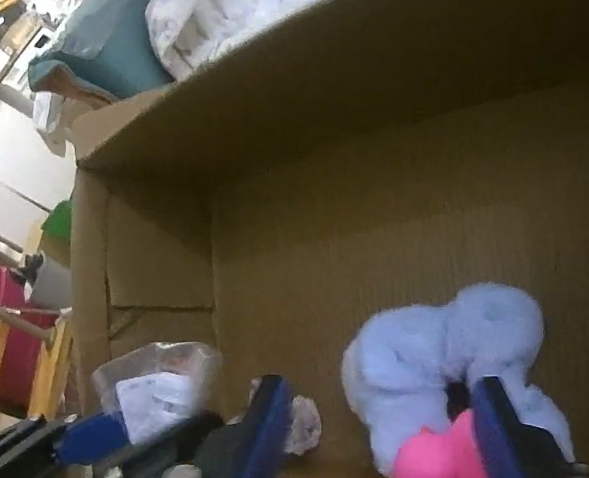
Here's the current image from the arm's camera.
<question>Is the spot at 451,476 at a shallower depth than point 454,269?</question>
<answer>yep</answer>
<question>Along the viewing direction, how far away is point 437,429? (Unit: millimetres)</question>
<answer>roughly 153 mm</answer>
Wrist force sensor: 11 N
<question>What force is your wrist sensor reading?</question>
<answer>11 N</answer>
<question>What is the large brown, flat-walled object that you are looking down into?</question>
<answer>A cardboard box</answer>
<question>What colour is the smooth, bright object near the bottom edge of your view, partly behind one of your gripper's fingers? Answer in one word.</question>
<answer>Pink</answer>
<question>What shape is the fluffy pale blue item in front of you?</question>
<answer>It is curved like an arch or an upside-down U, with rounded, puffy lobes.</answer>
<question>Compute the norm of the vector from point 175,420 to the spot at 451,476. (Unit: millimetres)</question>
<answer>roughly 94 mm</answer>
